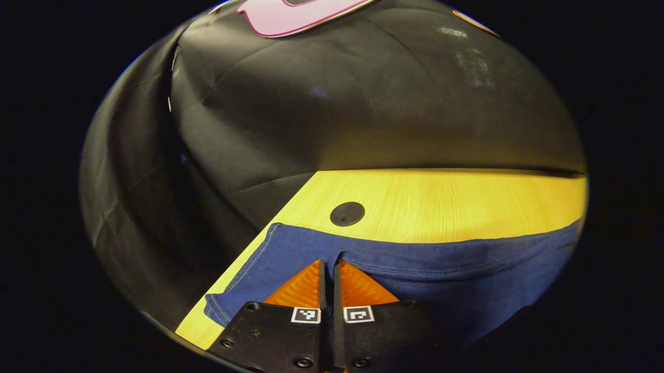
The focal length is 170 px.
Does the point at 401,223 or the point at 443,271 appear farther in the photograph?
the point at 401,223

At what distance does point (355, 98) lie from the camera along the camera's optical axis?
0.244 meters

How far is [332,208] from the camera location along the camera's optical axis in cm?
27.7

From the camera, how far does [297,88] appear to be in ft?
0.862

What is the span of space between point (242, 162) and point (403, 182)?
426mm

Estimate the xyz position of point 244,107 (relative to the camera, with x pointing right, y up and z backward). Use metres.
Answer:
(-0.207, 0.215, -0.328)

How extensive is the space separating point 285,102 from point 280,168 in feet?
0.645

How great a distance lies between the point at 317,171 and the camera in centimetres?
41.3

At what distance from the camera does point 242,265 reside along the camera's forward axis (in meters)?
0.216

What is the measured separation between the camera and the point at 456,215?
0.582ft

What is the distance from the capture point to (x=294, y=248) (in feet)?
0.697

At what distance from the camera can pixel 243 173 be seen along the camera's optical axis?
0.469 m

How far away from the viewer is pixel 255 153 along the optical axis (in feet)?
1.372

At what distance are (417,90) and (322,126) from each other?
19.0cm

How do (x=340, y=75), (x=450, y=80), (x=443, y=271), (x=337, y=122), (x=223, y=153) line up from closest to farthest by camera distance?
(x=443, y=271) < (x=450, y=80) < (x=340, y=75) < (x=337, y=122) < (x=223, y=153)

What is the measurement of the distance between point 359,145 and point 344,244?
21.1 centimetres

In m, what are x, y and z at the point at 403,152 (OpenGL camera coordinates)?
(0.131, 0.071, -0.289)

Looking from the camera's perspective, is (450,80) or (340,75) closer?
(450,80)

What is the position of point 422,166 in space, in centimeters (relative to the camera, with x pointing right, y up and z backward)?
(17.3, 4.3, -29.4)

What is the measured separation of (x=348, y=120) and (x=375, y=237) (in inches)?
8.78

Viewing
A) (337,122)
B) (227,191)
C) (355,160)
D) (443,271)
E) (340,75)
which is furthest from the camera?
(227,191)

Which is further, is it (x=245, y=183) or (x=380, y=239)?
(x=245, y=183)

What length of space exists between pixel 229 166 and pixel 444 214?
0.550 meters
